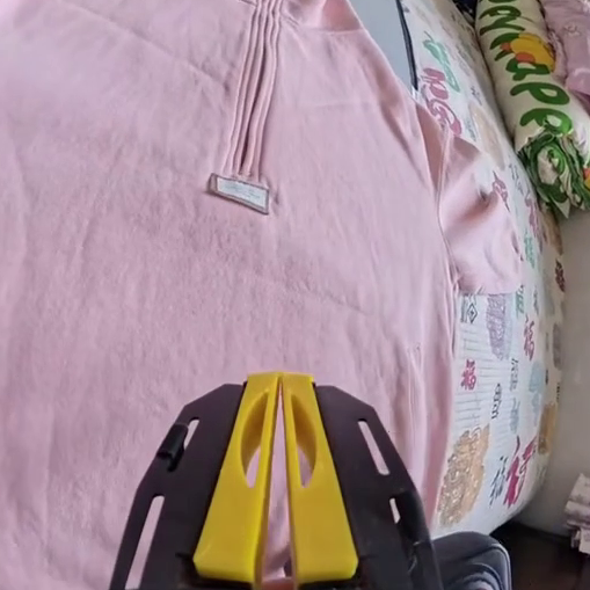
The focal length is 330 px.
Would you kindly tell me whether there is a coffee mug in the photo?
No, there isn't.

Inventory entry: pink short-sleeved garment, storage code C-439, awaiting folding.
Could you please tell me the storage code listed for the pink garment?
C-439

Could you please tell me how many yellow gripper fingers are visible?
Two

Check whether the patterned bed sheet at x=497, y=358 lies at a greater depth than the spot at x=103, y=266. Return a boolean.
True

Point x=501, y=292 is how far from the camera?
49.0 cm.

Is point x=153, y=234 nearer than 30 cm to the camera or not? Return a boolean.
True

How far is point x=361, y=384 from where the picture was taken?
24.4 cm.

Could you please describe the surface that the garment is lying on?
It is lying on a bed-like surface covered with a white fabric that has colorful printed characters and designs.

